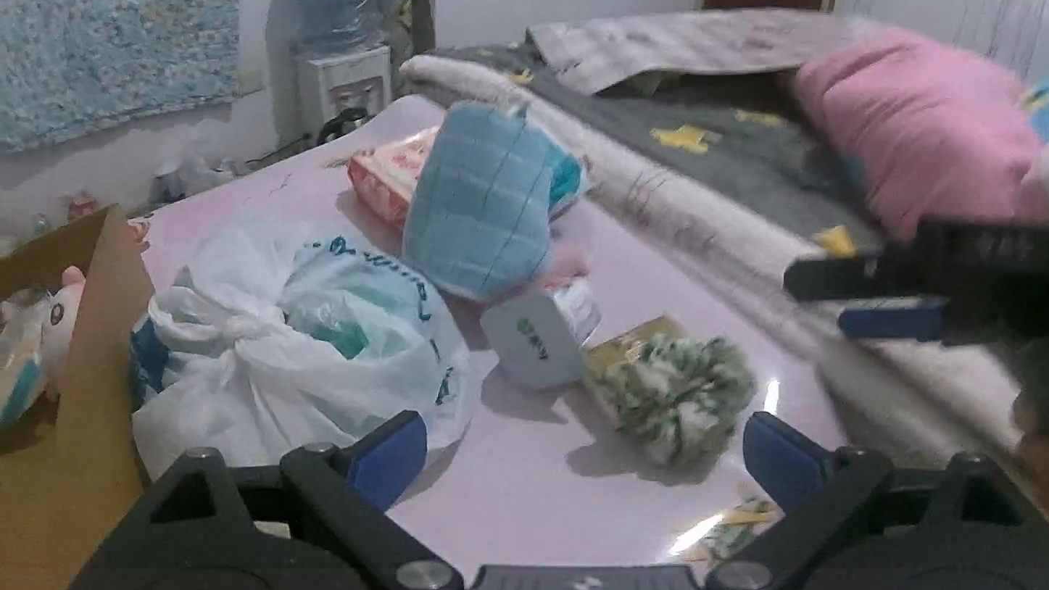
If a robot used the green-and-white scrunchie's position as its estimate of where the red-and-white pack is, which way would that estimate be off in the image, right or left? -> right
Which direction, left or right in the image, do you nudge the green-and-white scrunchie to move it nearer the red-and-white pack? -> left
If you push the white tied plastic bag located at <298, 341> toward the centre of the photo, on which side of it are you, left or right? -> left
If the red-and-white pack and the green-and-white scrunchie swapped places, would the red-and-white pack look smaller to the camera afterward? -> no
